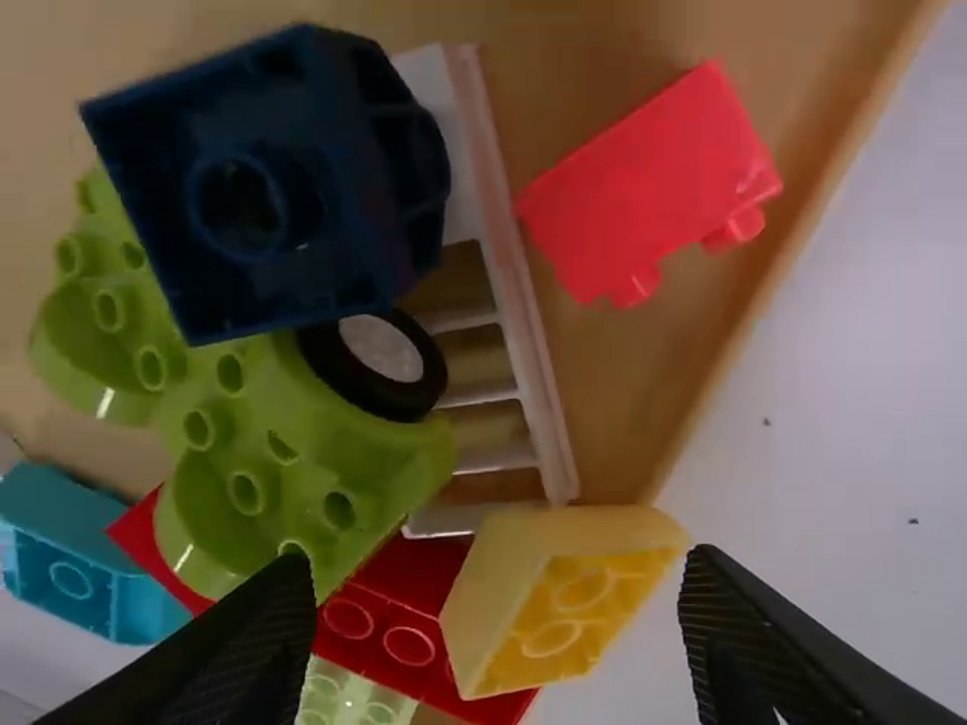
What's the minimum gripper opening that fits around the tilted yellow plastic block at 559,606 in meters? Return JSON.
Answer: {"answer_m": 0.050}
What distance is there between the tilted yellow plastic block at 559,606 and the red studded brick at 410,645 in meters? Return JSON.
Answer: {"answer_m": 0.052}
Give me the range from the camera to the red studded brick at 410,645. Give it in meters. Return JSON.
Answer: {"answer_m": 0.141}
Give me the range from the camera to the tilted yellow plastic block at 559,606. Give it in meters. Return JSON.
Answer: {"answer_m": 0.108}
